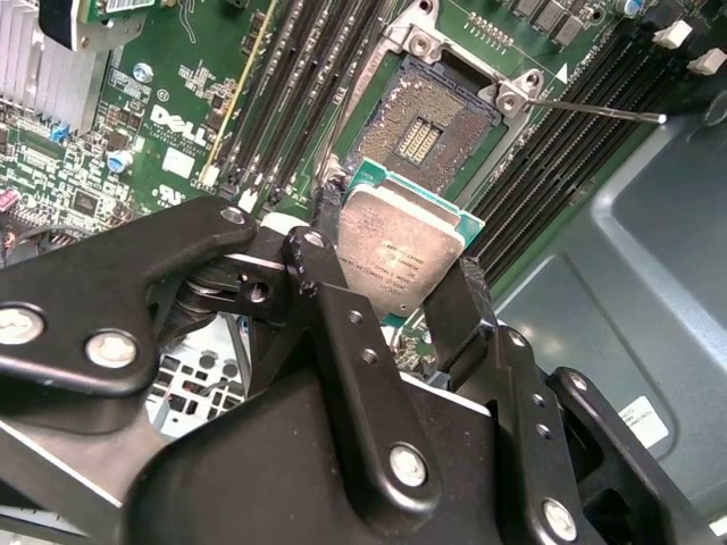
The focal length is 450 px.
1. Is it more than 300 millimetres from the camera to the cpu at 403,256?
no
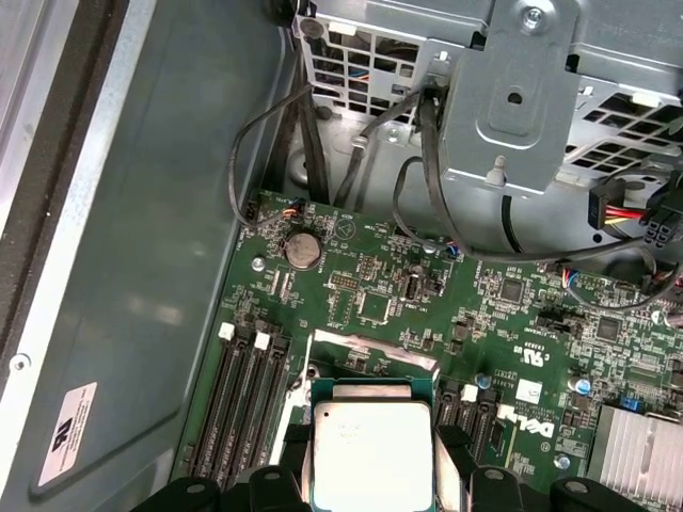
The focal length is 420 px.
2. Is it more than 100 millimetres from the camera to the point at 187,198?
yes
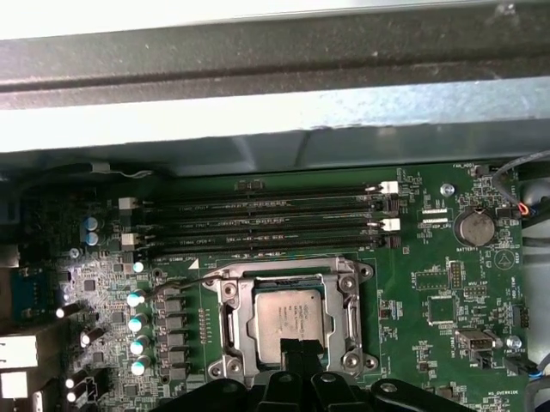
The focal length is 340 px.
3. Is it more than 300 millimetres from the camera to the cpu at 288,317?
no
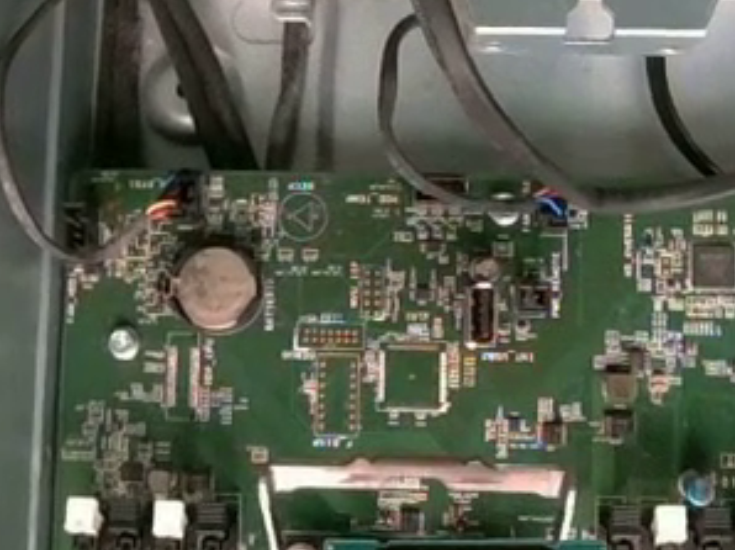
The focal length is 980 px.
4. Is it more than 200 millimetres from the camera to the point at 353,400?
yes
